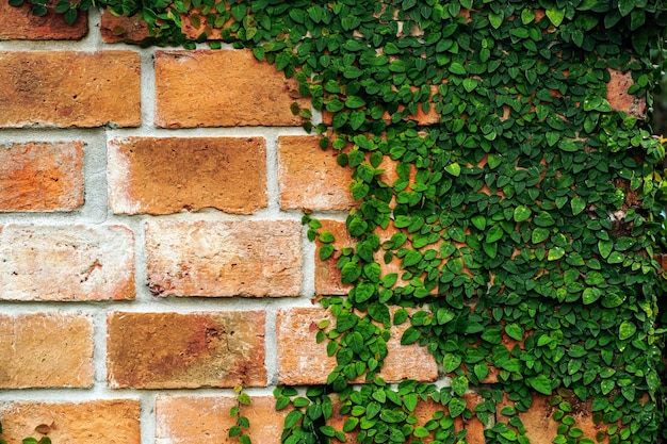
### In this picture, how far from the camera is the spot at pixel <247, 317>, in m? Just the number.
1.297

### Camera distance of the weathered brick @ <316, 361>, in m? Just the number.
1.304

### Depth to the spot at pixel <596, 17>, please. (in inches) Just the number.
51.3

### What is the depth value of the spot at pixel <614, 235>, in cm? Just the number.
132.0

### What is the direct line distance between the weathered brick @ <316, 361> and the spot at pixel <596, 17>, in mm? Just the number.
590

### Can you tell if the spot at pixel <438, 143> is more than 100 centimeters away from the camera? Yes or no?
Yes

